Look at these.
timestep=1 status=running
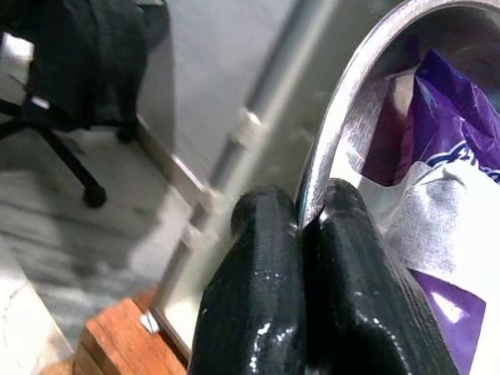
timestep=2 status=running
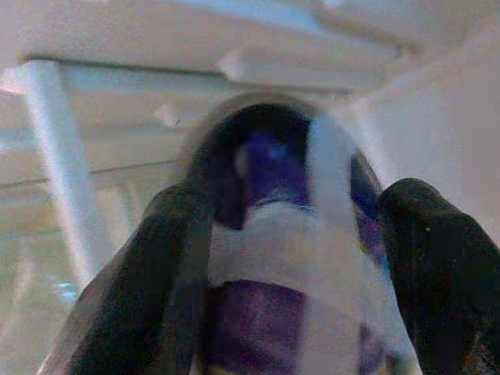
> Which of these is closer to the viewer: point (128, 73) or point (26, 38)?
Point (26, 38).
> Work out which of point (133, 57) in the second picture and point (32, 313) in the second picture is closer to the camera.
Point (133, 57) in the second picture.
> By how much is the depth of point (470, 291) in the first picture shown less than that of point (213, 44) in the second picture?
3.6 cm.
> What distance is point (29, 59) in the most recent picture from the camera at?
About 12.0 cm.
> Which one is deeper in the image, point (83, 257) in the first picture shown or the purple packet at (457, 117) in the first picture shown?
Point (83, 257) in the first picture shown.
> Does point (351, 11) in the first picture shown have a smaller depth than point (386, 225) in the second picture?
No.
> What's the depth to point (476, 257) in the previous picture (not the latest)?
About 10.6 cm.
